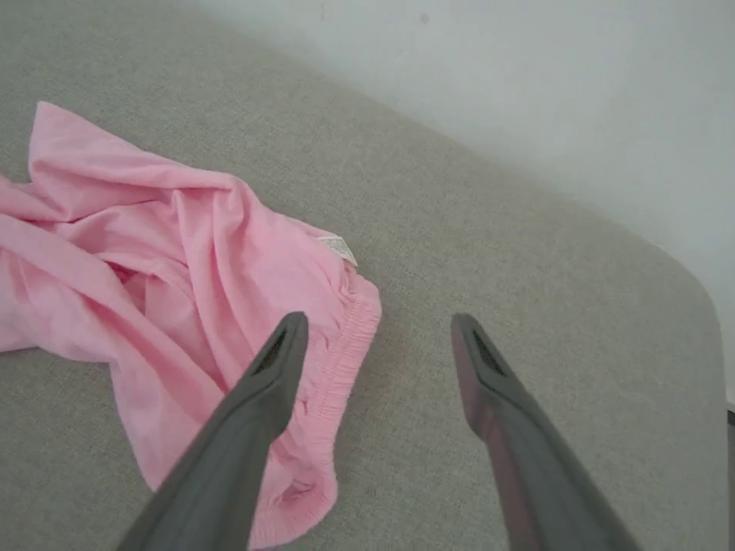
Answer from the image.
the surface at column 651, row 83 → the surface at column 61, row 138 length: 51.2 centimeters.
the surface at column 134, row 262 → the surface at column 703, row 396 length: 46.0 centimeters.
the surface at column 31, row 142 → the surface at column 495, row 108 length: 44.9 centimeters.
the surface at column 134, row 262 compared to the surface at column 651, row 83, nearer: The surface at column 134, row 262.
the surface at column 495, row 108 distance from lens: 45.7 centimeters.
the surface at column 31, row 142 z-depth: 25.0 centimeters.
